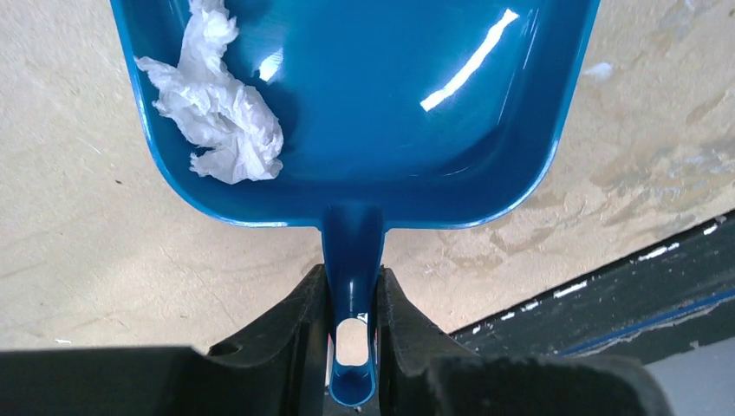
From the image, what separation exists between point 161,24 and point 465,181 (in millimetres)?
103

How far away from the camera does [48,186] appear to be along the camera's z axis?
0.14 m

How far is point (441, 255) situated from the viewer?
0.18m

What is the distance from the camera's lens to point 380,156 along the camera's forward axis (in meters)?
0.13

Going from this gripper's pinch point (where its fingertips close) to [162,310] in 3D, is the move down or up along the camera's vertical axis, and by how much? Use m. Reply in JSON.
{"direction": "down", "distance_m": 0.029}

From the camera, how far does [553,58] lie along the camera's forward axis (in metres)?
0.11

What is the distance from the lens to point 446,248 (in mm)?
179

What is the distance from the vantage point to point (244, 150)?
115 millimetres

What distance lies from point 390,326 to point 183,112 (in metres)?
0.08

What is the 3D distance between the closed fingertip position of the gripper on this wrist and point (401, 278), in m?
0.05

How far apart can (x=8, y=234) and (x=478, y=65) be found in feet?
0.67

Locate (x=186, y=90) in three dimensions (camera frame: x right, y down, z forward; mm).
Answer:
(-51, -33, 102)

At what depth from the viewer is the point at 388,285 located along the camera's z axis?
117mm

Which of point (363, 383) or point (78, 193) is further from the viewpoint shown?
point (78, 193)

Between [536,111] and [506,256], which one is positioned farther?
[506,256]

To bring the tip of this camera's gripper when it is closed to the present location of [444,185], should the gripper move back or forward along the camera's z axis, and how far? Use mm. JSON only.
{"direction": "back", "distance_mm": 19}

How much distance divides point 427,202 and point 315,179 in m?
0.04

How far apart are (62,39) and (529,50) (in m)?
0.14

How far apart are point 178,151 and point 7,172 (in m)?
0.09

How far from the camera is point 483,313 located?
0.21m

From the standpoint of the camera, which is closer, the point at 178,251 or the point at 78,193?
the point at 78,193

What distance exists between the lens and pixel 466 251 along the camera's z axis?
18.2 cm

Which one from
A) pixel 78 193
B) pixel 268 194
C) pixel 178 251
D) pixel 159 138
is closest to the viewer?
pixel 159 138

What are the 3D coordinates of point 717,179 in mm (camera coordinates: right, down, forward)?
(151, -14, 162)

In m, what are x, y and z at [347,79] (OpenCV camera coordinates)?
(-0.009, -0.043, 0.121)

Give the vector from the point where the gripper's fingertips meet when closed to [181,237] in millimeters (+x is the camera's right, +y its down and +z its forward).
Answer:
(-78, -12, 17)

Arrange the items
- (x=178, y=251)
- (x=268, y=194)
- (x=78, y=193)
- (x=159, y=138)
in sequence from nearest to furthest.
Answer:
(x=159, y=138), (x=268, y=194), (x=78, y=193), (x=178, y=251)
